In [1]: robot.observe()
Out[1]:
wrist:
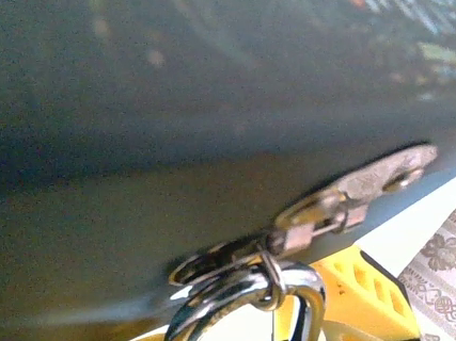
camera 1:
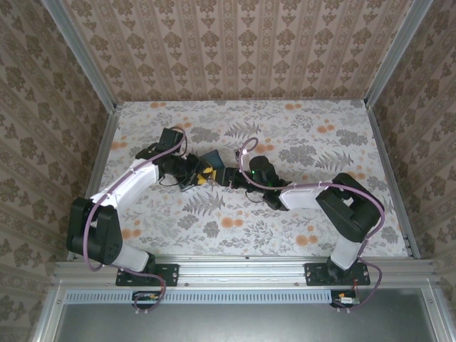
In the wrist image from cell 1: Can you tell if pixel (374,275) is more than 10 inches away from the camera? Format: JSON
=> {"result": false}
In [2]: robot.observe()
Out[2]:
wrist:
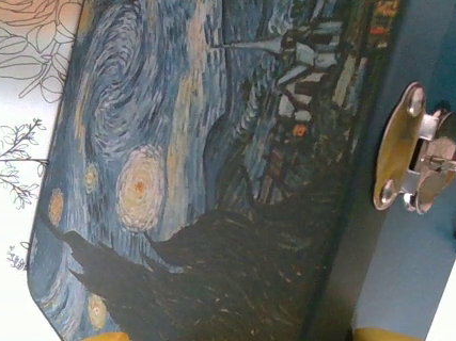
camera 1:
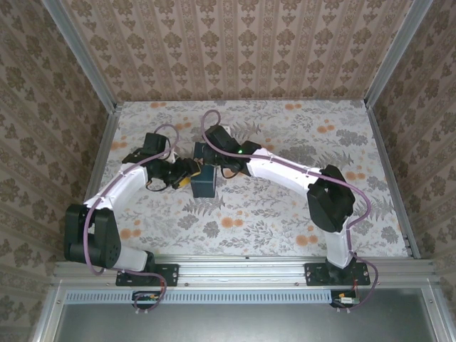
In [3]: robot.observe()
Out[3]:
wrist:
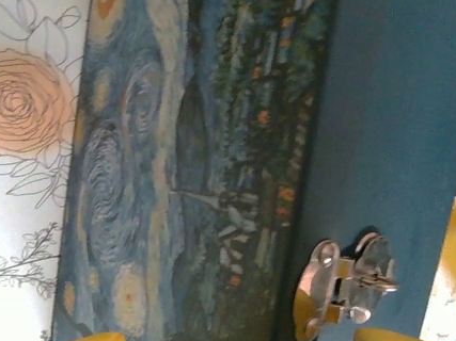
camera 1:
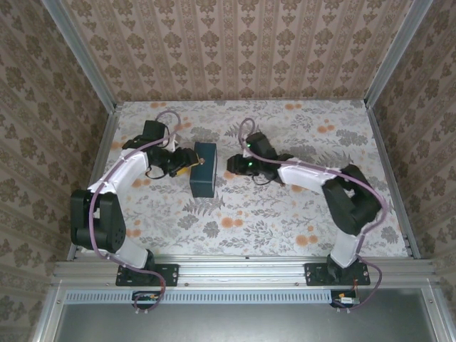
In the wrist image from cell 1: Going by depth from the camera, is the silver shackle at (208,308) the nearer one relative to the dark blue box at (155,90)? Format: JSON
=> {"result": false}
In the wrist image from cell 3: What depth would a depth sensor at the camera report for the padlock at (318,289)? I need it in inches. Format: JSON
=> {"result_in": 3.4}
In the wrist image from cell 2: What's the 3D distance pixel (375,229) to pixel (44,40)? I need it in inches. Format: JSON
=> {"result_in": 5.3}
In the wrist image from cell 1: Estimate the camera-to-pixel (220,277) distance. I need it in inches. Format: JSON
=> {"result_in": 2.8}
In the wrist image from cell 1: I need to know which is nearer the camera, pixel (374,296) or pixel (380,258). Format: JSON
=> {"result": "pixel (374,296)"}
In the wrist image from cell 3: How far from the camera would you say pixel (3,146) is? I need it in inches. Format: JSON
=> {"result_in": 6.5}
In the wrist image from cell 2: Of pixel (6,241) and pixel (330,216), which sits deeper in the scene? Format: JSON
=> {"result": "pixel (6,241)"}
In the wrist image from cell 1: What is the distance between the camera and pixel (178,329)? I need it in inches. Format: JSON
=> {"result_in": 2.7}
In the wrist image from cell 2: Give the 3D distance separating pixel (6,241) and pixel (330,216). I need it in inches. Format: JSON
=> {"result_in": 5.5}
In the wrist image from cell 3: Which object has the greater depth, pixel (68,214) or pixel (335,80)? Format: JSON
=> {"result": "pixel (68,214)"}
